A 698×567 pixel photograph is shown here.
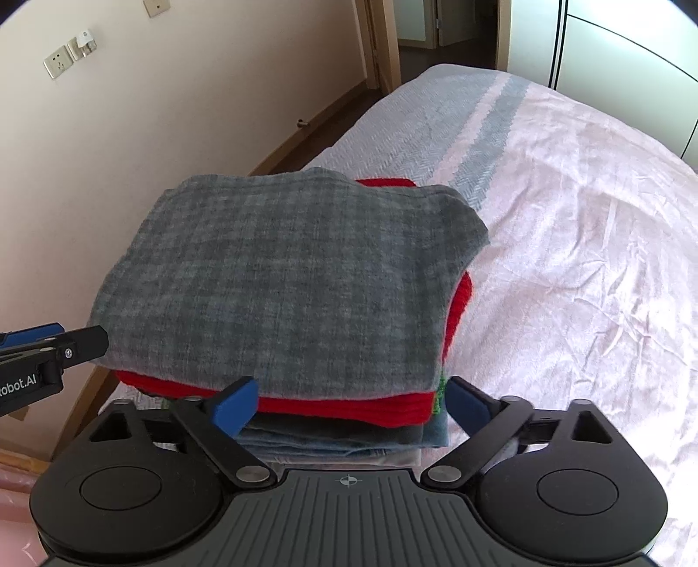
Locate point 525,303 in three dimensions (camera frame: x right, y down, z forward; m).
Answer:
(0.244, 0.005, 0.386)

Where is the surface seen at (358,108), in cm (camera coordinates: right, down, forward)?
(7.5, -111.3, 163.5)

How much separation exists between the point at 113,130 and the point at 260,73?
0.69m

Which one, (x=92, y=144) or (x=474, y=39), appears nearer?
(x=92, y=144)

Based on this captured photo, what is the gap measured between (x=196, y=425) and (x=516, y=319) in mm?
401

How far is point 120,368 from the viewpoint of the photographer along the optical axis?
188mm

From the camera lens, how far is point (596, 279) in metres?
0.38

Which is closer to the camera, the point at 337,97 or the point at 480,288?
the point at 480,288

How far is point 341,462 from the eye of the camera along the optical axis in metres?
0.31

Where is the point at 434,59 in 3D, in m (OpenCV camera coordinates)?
(0.707, -1.911, 1.964)

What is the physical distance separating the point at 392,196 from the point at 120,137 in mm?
1071

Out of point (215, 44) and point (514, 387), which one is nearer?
point (514, 387)

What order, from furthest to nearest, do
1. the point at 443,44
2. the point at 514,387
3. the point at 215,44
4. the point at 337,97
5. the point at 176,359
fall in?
1. the point at 443,44
2. the point at 337,97
3. the point at 215,44
4. the point at 514,387
5. the point at 176,359

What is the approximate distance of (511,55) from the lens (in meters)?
1.15

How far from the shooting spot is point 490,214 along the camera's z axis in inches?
18.06

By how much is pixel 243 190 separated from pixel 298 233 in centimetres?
7.5

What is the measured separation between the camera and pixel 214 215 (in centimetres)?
23.6

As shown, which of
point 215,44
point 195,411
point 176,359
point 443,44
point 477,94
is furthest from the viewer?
point 443,44

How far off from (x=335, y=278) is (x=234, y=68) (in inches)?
51.43

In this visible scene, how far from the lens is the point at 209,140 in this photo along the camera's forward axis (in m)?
1.11

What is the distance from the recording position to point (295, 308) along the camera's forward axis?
20.2 cm

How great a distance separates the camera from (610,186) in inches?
18.09

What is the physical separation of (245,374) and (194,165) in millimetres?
1230
